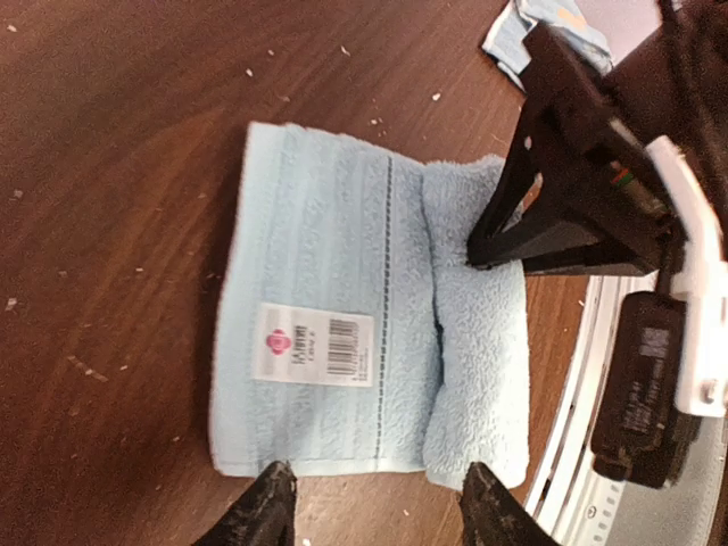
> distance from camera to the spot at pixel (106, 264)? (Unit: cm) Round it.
13 cm.
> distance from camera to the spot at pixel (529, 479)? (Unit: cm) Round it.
21 cm.
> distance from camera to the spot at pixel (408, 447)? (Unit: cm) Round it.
16 cm.
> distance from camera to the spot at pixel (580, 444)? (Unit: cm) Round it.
23 cm.
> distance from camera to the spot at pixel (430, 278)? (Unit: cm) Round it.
18 cm.
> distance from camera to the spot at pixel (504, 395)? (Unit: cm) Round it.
15 cm.
